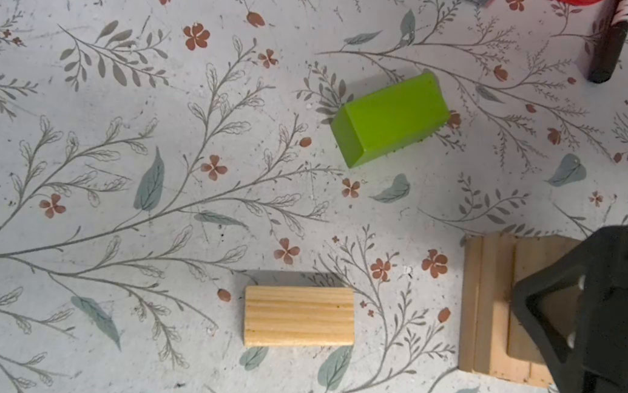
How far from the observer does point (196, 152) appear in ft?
0.787

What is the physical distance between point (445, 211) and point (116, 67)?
0.218m

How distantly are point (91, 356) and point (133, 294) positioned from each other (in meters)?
0.034

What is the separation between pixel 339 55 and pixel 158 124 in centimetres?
12.4

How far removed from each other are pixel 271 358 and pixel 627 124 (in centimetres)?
30.3

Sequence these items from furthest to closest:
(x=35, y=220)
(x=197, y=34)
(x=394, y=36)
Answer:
(x=394, y=36) → (x=197, y=34) → (x=35, y=220)

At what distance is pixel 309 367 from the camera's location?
0.226 m

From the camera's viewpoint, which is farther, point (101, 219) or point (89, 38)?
point (89, 38)

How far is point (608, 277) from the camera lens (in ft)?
0.470

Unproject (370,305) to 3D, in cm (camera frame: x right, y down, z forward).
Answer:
(3.3, 6.0, 24.2)

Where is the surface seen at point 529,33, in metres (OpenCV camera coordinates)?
(0.159, -0.112, 0.316)

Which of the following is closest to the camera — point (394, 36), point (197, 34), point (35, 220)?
point (35, 220)

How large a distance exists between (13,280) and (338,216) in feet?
0.582

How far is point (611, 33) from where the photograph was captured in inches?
12.41

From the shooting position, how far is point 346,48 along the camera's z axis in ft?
0.915

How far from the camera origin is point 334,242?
0.246m

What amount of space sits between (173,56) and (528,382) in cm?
26.7

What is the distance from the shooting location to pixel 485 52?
0.995ft

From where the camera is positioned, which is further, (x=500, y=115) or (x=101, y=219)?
(x=500, y=115)

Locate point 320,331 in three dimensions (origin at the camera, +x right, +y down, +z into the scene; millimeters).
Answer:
(3, 68, 217)

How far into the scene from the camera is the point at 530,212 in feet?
0.918

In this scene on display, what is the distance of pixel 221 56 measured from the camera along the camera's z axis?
0.258m
